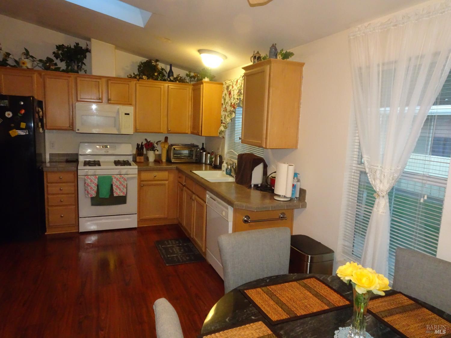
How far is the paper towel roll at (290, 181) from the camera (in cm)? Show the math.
Edge pixels: (292, 164), (289, 198)
Actual span ≈ 32.1 cm
Span in pixels = √((292 - 289)² + (198 - 164)²) = 34 px
Focal length ≈ 310 px
Depth = focal length × actual span / span in pixels = 310 × 32.1 / 34 = 292.7 cm
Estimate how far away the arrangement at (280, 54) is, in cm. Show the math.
Edge pixels: (262, 55), (293, 55)
Actual span ≈ 29.0 cm
Span in pixels = 293 - 262 = 31 px
Depth = focal length × actual span / span in pixels = 310 × 29.0 / 31 = 290.0 cm
